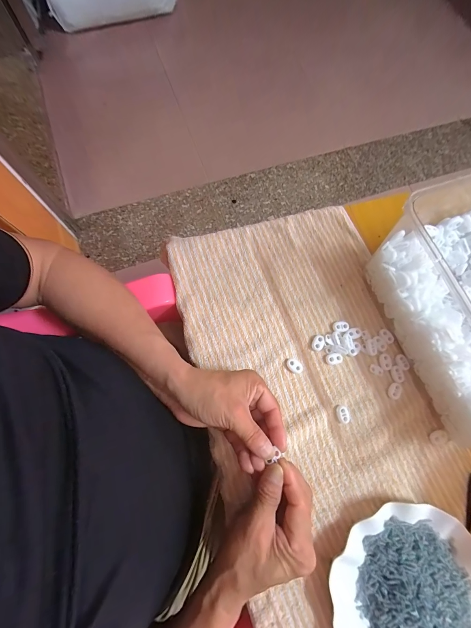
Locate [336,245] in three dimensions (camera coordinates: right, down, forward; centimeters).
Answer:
(15.7, -10.6, 40.7)

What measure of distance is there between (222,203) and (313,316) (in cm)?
76.6

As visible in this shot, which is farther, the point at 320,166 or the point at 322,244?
the point at 320,166

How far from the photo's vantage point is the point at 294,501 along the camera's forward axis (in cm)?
25.0

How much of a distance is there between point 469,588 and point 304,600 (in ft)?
0.591

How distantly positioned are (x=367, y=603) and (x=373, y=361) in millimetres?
263

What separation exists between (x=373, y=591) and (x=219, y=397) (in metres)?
0.272

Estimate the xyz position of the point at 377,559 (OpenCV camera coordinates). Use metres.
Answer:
(0.156, 0.269, 0.288)

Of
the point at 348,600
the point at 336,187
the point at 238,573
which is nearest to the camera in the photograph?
the point at 238,573

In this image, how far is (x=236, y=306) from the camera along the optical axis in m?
0.368

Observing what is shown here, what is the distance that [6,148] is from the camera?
584 millimetres

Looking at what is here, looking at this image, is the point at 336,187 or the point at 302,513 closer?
the point at 302,513

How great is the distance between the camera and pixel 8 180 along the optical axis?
56.1 centimetres

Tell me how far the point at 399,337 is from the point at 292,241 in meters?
0.200

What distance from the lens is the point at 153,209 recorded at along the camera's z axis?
3.154 ft

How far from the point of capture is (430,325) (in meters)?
0.305

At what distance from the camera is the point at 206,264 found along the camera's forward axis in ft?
1.254

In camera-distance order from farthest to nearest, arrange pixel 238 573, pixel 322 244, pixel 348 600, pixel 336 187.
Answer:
pixel 336 187 → pixel 322 244 → pixel 348 600 → pixel 238 573

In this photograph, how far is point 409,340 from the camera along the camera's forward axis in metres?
0.332

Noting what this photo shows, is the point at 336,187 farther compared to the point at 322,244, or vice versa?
the point at 336,187

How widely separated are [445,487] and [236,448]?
0.881ft

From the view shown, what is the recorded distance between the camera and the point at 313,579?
0.937ft

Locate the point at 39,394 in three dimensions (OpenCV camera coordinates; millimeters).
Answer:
(-162, 66, 218)
